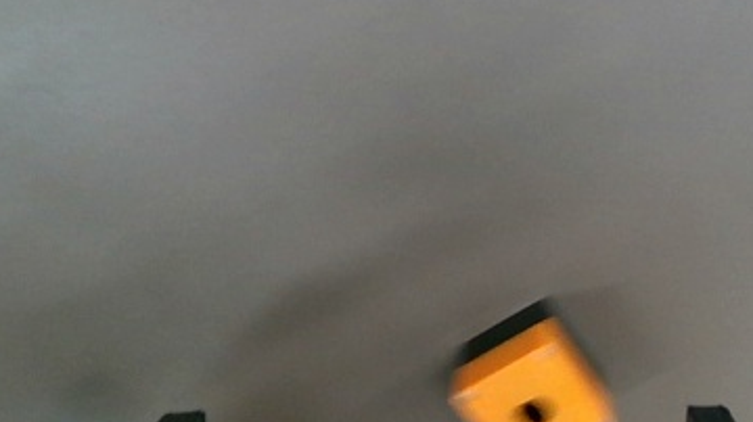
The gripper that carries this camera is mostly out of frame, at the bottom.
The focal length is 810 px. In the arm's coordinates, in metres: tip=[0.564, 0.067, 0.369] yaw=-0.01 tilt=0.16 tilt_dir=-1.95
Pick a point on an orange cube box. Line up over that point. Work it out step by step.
Orange cube box: at (534, 397)
Where the gripper would land: (511, 66)
Error right in the picture ≈ 0.014 m
Error up in the picture ≈ -0.212 m
Picture right, in the arm's axes = (cos(yaw), sin(yaw)) = (cos(-0.01), sin(-0.01)) = (1.000, -0.010)
Picture up, in the arm's axes = (-sin(yaw), cos(yaw)) = (0.010, 1.000)
Move = error right × picture right + error up × picture up = 0.014 × (1.000, -0.010) + (-0.212) × (0.010, 1.000) = (0.012, -0.212) m
Target = tip + move = (0.564, 0.067) + (0.012, -0.212) = (0.576, -0.145) m
Distance to move = √(0.012² + (-0.212)²) = 0.212 m
Lined up already (within 0.02 m)? 0.212 ≥ 0.02, so no
